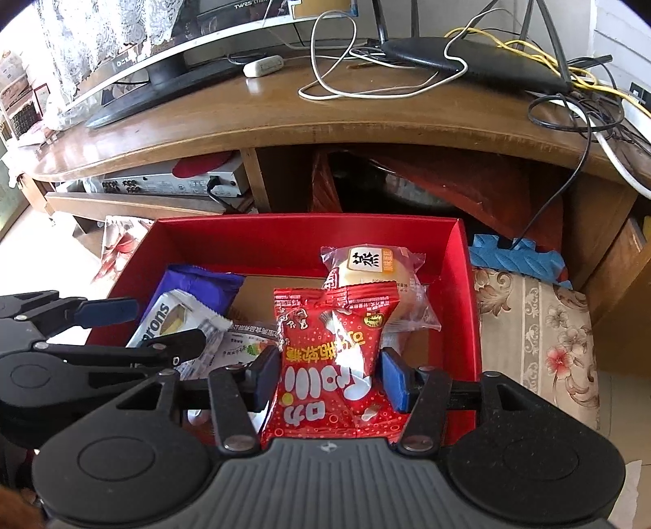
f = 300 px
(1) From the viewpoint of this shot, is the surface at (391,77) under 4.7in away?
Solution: nope
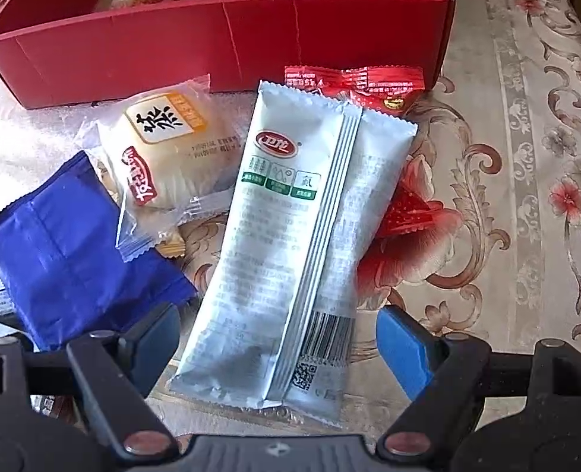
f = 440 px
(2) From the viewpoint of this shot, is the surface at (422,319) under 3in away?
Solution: nope
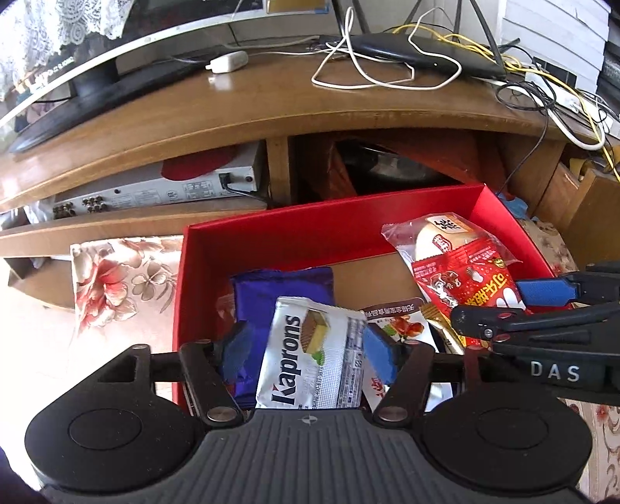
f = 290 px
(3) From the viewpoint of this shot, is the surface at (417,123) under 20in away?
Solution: yep
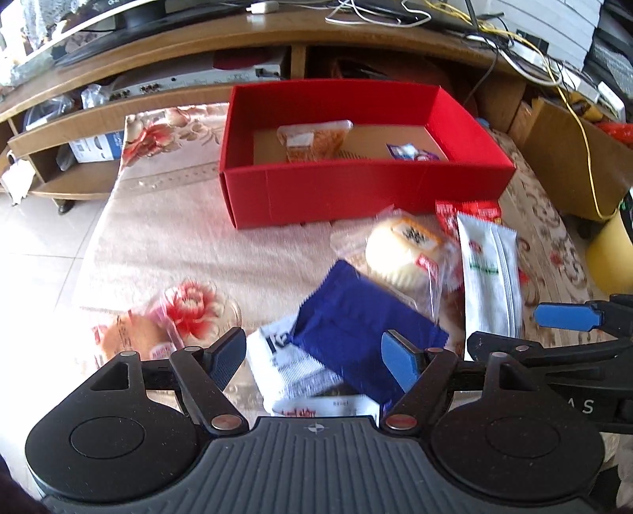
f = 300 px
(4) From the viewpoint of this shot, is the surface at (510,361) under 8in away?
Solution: yep
